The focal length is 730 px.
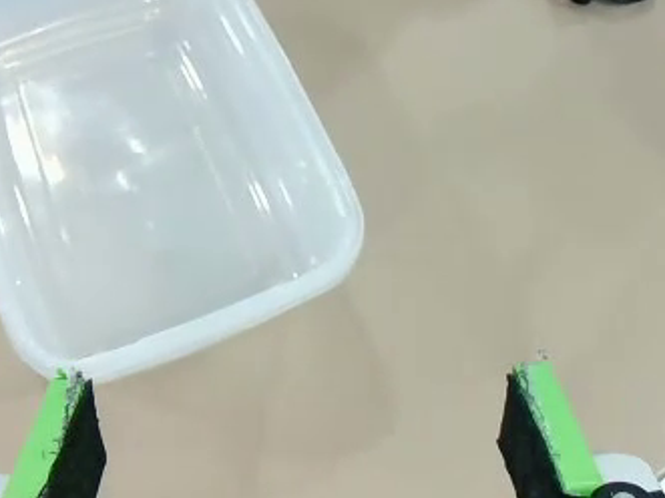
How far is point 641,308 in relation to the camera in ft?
1.839

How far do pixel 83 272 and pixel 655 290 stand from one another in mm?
450

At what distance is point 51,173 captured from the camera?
19.67 inches

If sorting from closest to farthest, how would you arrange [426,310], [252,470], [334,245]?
[334,245] < [252,470] < [426,310]

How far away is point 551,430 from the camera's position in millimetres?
121

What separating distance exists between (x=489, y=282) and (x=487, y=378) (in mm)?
75

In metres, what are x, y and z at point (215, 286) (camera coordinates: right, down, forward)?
(-0.080, 0.026, 0.496)

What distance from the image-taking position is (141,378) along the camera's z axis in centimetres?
46.8

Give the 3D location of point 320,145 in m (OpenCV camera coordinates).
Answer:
(-0.007, -0.061, 0.427)

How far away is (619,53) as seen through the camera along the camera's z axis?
2.187 ft

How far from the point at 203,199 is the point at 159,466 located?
190 mm

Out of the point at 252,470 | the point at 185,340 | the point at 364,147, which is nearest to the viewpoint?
the point at 185,340

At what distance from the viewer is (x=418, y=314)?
52.3 centimetres

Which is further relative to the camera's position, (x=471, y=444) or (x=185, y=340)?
(x=471, y=444)

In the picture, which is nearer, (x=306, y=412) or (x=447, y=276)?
(x=306, y=412)

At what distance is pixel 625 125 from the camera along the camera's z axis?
632 millimetres

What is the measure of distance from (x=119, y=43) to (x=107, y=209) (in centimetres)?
14.9

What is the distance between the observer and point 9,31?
0.520 m

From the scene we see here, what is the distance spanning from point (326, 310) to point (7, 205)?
234mm

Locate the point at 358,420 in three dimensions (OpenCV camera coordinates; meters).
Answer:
(0.018, 0.116, 0.485)

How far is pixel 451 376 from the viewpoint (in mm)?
509

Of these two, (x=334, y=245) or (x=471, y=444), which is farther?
(x=471, y=444)

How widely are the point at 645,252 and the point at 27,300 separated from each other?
0.480 metres
